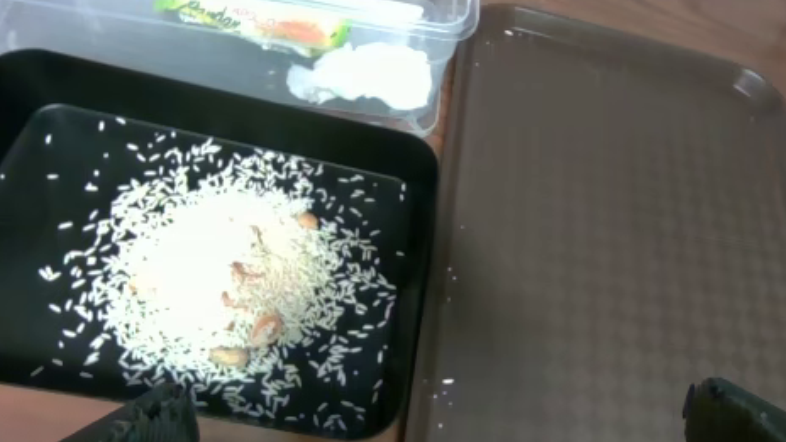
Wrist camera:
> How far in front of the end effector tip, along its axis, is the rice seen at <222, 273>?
Roughly 204 mm ahead of the tips.
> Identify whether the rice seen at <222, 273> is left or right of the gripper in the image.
I'd say left.
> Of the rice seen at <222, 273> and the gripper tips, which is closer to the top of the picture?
The rice seen at <222, 273> is nearer the top of the picture than the gripper tips.
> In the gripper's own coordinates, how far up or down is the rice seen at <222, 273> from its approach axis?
You'd move 100 mm down.
